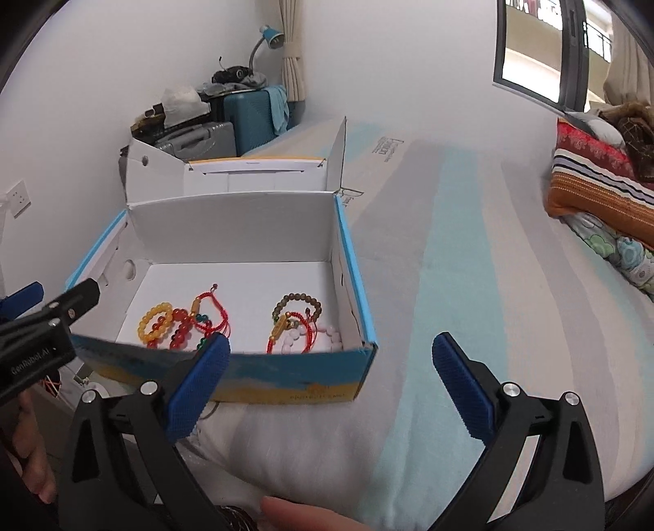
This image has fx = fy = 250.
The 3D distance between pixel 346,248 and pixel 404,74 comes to 119 centimetres.
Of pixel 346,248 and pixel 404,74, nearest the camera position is pixel 346,248.
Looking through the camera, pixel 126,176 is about 28 centimetres away.
